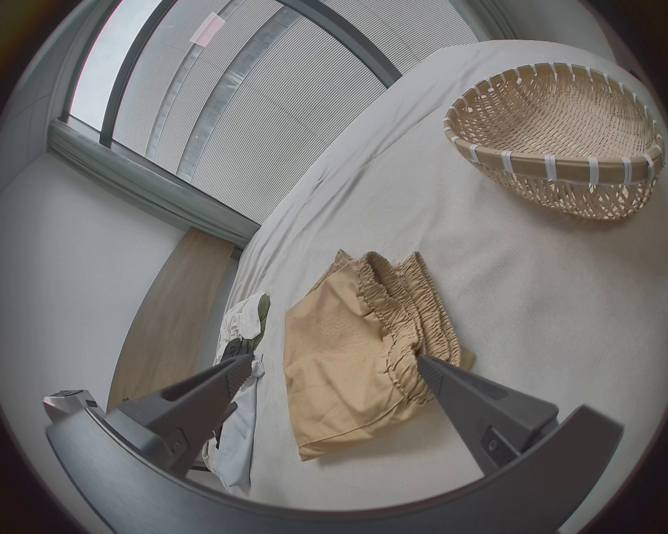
i need the depth for point <482, 195>
Give it in cm. -> 16.4
what depth is point <333, 149> at
Give it in cm. -> 77.5
Which of these two is further from the camera: point <320, 167>, point <357, 422>? -> point <320, 167>
Which one's nearer, point <491, 201> or point <326, 300>? -> point <491, 201>
Is point <328, 384> at less than 33 cm from the camera? -> yes
